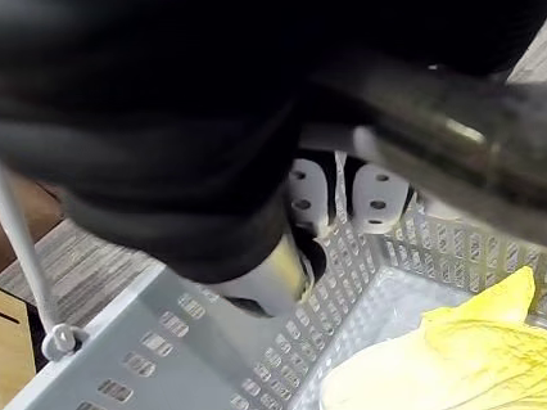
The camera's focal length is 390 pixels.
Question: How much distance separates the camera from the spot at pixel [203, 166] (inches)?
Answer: approximately 2.3 inches

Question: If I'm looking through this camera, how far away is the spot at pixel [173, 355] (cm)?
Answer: approximately 21.3 centimeters

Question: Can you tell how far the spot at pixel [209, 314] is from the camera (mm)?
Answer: approximately 224 millimeters

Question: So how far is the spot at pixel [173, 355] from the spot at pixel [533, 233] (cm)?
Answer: approximately 20.0 centimeters

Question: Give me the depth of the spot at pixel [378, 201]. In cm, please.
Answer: approximately 10.1 centimeters

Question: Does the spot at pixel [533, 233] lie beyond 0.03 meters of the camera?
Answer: yes

